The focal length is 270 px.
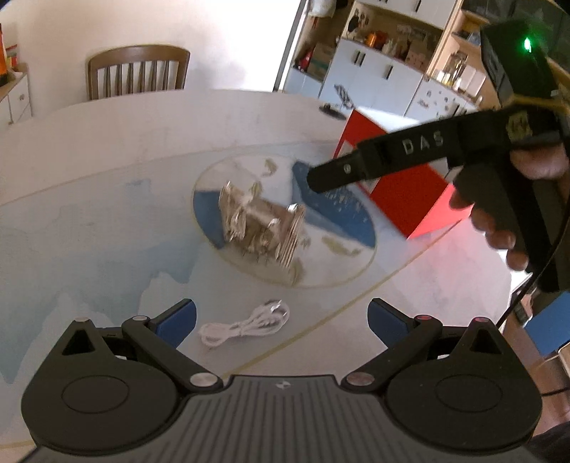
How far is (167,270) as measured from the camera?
0.237 metres

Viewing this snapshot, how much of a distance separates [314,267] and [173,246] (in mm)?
152

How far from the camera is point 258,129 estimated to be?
1.596 feet

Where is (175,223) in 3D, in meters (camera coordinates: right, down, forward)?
(-0.117, -0.016, 0.278)

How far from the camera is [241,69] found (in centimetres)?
120.1

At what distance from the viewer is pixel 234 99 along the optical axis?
57.5 cm

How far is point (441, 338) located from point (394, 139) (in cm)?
9.9

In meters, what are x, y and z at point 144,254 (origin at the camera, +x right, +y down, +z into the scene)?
(-0.137, 0.016, 0.241)

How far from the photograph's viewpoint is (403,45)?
1.916m

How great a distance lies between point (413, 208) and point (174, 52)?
1.130 meters

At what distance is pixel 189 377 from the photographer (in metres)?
0.060

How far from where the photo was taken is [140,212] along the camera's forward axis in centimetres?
27.4

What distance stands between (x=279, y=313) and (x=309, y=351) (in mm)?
44

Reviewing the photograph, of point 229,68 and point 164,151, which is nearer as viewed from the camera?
point 164,151

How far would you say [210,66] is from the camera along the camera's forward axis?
3.602ft

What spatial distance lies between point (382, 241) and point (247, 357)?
0.247 metres

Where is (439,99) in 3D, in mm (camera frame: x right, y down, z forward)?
(1247, -1099, 1638)

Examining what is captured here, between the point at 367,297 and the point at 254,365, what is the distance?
14.7cm

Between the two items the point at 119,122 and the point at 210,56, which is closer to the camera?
the point at 119,122

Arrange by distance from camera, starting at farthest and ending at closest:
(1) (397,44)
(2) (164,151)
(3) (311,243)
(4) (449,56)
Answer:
(1) (397,44) → (4) (449,56) → (2) (164,151) → (3) (311,243)

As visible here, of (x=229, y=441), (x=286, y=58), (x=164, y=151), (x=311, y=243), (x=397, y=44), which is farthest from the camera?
(x=286, y=58)

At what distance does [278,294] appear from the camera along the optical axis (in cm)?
25.4

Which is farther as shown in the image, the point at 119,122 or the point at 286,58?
the point at 286,58
